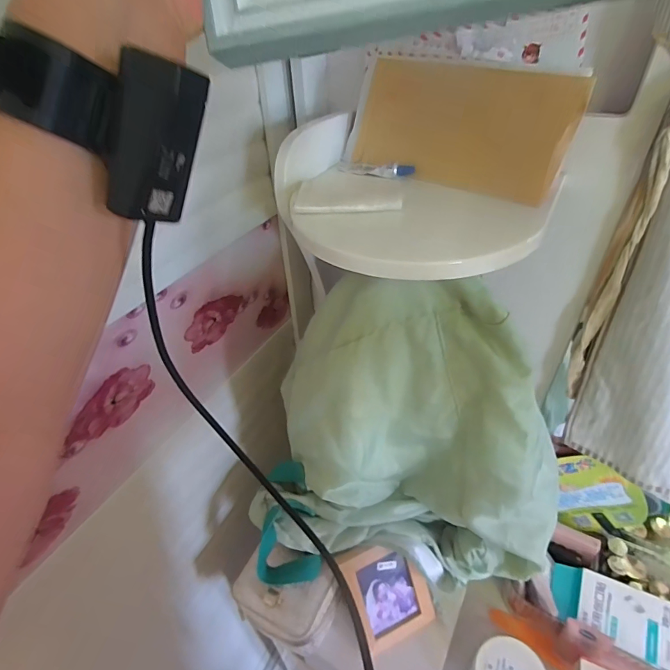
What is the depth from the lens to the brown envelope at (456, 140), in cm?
40.7
